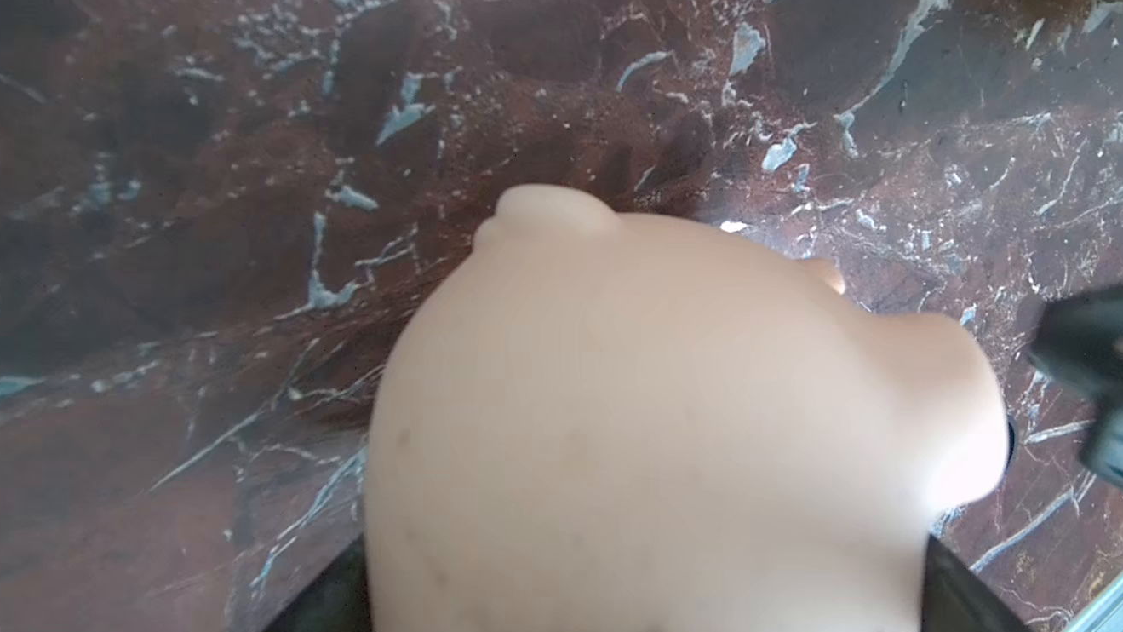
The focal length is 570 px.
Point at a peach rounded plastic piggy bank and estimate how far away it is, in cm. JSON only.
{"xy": [672, 454], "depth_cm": 7.2}
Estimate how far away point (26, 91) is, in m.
0.105
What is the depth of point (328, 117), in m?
0.125
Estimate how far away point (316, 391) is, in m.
0.135
